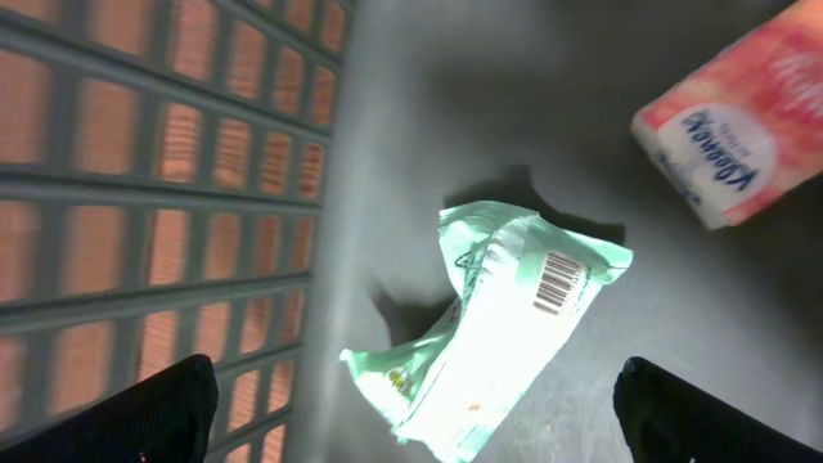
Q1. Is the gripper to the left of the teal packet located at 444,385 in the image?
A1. Yes

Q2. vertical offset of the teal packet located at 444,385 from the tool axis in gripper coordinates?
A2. Down: 53 millimetres

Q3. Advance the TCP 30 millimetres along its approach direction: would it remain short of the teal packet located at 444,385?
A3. Yes

